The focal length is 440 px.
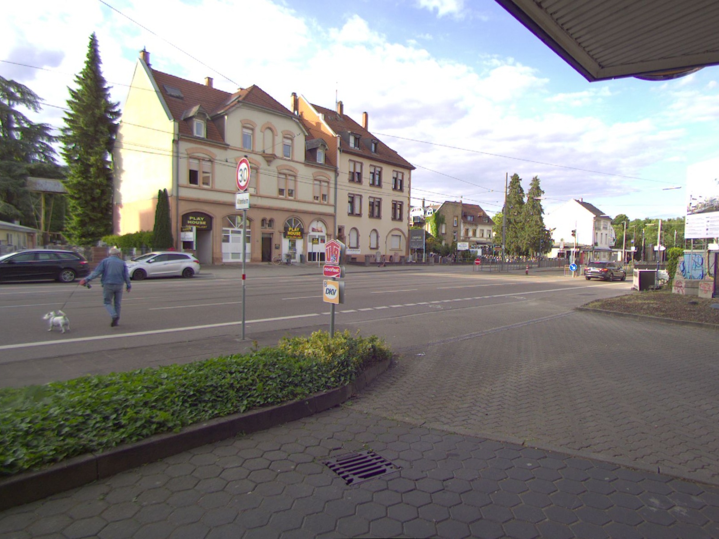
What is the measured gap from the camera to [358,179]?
47.4 m

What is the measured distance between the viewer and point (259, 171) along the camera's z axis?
127ft

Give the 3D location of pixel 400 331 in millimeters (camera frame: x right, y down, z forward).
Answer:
(905, 1311, 9684)

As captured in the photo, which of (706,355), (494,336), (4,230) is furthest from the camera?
(4,230)

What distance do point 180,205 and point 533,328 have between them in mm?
30313

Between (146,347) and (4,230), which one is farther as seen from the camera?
(4,230)

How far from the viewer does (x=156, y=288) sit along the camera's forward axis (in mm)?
17430

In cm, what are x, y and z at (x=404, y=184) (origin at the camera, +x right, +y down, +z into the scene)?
(543, -980, 5293)

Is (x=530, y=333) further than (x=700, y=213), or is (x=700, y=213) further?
(x=700, y=213)

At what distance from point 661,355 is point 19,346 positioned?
10716 mm

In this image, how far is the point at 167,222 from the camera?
1307 inches

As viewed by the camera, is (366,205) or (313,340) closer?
(313,340)

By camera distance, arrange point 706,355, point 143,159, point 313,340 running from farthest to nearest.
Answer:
point 143,159
point 706,355
point 313,340

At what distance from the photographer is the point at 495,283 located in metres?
23.4

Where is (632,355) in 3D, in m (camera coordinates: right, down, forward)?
(4.45, 1.34, 6.90)

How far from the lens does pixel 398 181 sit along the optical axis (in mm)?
52575

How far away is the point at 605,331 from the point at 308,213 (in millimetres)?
35588

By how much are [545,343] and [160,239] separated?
30.4 meters

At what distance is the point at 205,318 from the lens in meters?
11.0

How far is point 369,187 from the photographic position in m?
48.5

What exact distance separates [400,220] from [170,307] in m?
42.0

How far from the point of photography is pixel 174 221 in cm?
3391

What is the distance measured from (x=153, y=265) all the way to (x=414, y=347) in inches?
840
